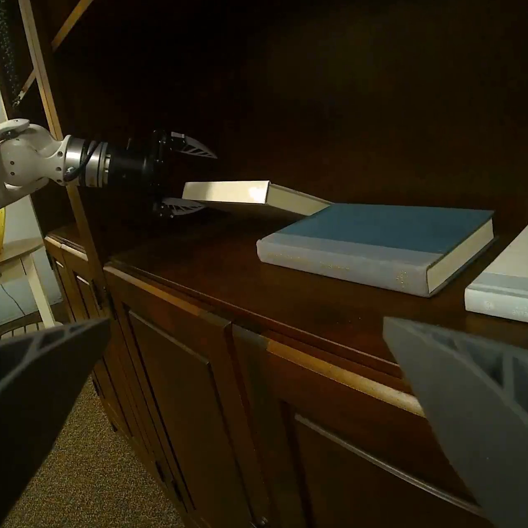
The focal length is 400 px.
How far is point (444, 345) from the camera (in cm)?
8.5
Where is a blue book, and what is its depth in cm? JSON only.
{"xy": [380, 245], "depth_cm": 41.8}
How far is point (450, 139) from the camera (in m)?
0.476
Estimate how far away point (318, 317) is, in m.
0.364
